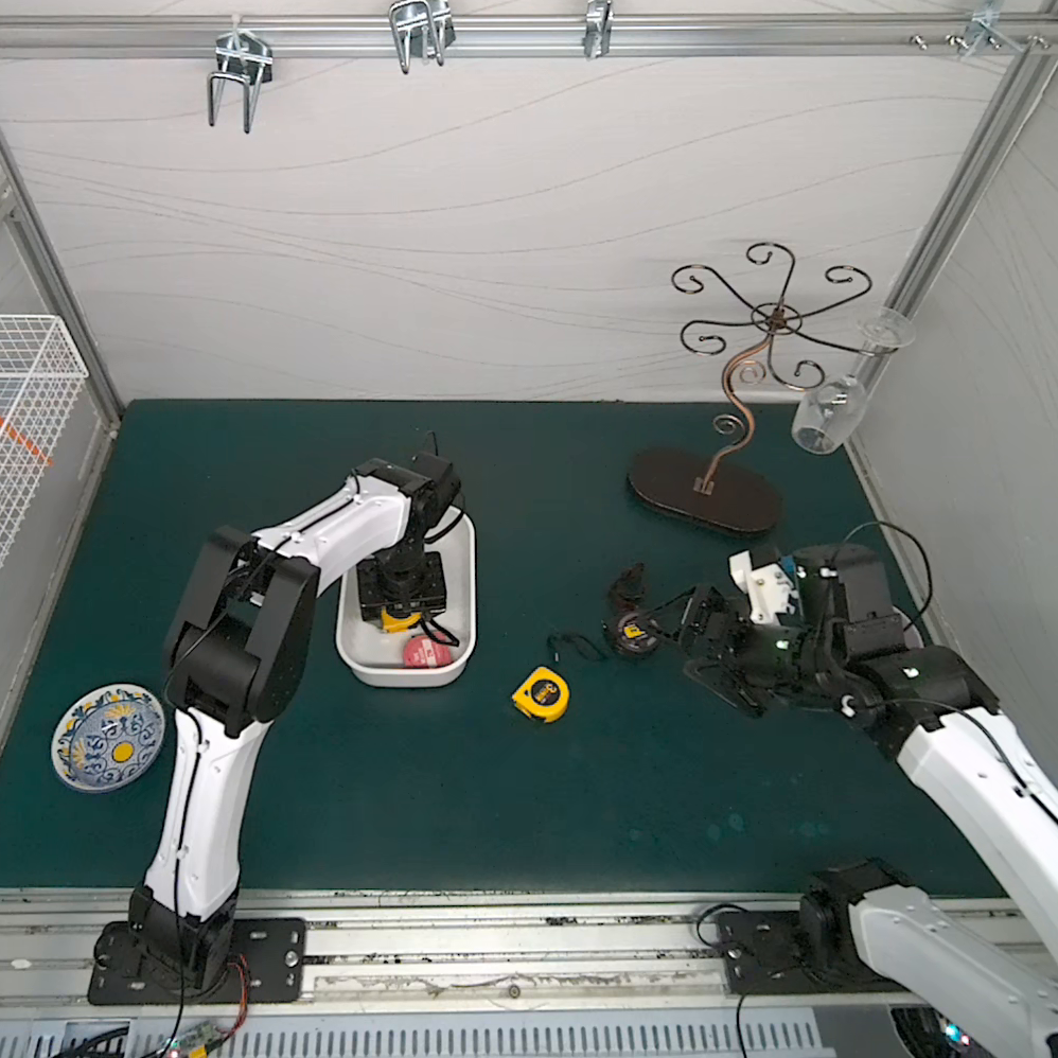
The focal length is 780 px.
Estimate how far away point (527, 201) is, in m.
0.999
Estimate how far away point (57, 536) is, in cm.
110.5
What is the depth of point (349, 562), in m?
0.663
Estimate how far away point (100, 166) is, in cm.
94.8
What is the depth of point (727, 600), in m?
0.704
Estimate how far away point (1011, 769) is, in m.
0.497
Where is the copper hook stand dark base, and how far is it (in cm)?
(722, 486), 111.0 cm
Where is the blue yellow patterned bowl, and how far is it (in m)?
(115, 732), 0.884 m
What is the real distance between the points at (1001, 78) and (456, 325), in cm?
71.5
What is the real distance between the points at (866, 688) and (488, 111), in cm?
73.2
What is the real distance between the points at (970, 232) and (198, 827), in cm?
111.8
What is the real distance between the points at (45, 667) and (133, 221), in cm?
57.2
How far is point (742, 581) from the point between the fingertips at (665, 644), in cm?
10.0
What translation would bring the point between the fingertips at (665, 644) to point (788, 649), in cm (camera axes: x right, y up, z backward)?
7.0, 2.3, 12.7
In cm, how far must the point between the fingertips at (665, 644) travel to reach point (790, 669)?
15.0
